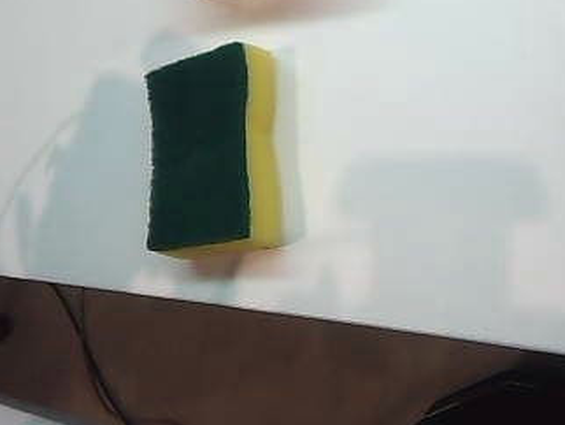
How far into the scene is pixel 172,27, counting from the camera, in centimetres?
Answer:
47.8 centimetres.
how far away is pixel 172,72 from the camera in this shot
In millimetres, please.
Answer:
It's roughly 430 millimetres from the lens.
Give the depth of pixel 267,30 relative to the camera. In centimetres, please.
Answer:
About 42.9 centimetres from the camera.
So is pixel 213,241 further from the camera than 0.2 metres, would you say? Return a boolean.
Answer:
true
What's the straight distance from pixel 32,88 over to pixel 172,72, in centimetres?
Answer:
Best guess: 17.7 centimetres.
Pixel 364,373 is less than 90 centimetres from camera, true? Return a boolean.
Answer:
false
